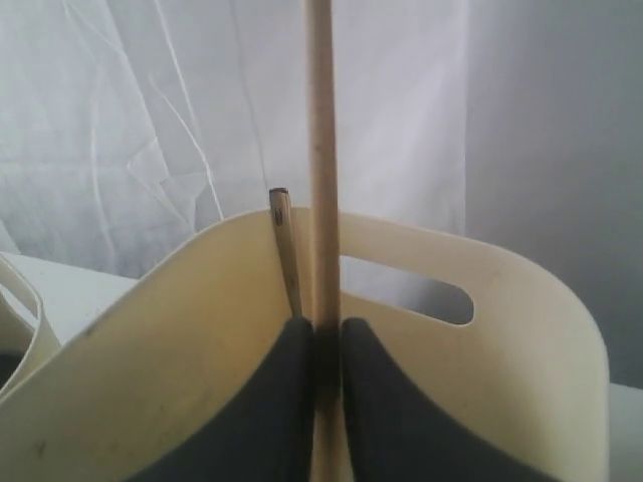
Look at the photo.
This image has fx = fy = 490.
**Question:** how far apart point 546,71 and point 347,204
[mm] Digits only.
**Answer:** 162

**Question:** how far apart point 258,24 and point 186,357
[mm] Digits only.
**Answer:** 215

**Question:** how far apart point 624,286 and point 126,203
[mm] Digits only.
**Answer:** 445

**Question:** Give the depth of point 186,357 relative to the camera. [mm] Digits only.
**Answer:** 242

